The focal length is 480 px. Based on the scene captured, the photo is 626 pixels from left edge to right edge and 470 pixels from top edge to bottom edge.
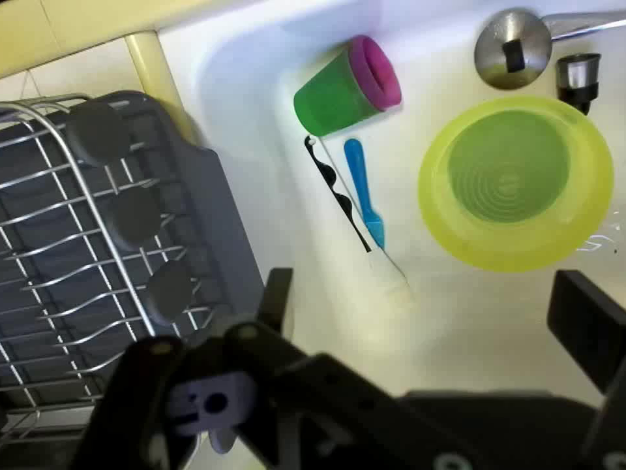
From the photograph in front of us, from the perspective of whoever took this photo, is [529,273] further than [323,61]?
Yes

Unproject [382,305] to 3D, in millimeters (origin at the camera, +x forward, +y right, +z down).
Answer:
(629, 92, 94)

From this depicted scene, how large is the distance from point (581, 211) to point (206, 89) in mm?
397

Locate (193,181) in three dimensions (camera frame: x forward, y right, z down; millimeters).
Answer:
(427, -105, -48)

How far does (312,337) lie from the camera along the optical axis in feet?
2.071

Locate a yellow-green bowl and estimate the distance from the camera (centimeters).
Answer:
[512, 245], 51.2 centimeters

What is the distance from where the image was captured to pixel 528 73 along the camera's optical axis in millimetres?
488

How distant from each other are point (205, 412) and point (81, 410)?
518mm

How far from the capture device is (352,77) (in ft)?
1.552

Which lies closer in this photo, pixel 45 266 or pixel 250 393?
pixel 250 393

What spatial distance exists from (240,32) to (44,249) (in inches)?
10.37

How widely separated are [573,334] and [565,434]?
6.9 cm

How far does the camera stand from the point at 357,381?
0.296 ft

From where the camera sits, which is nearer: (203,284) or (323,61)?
(203,284)

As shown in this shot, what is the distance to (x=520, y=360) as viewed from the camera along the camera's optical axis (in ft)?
1.925

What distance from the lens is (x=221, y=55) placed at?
1.509 ft

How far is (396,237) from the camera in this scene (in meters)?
0.595

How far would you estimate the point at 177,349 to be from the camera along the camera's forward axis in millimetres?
108
